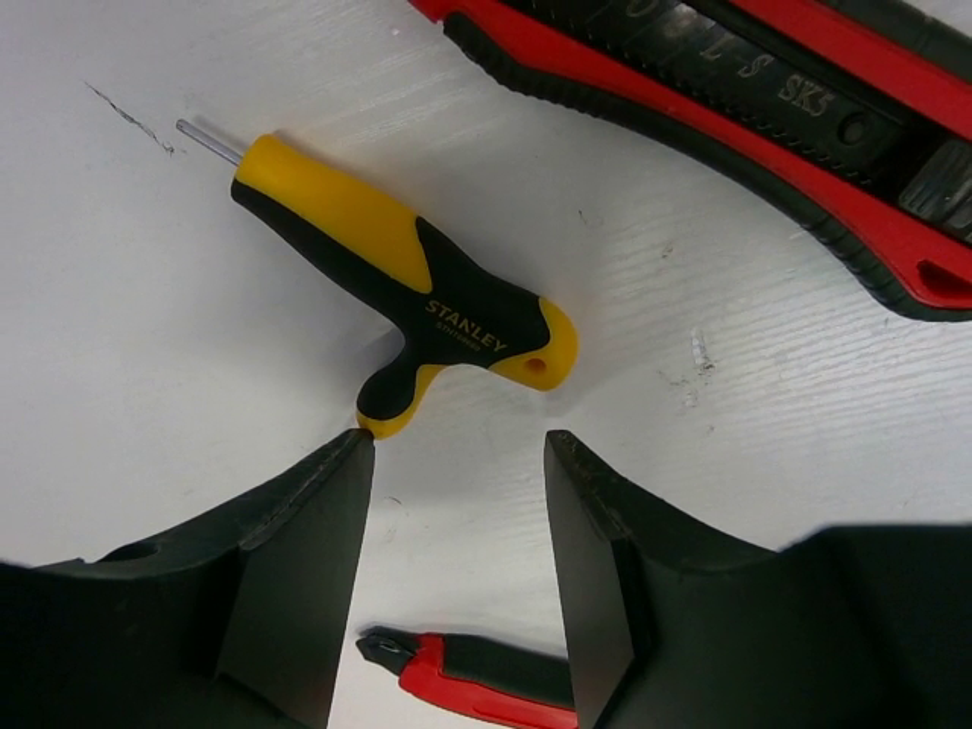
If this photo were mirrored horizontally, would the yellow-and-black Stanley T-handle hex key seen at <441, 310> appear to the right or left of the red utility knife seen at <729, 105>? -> right
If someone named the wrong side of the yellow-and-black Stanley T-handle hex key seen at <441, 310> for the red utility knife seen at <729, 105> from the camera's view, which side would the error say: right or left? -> left
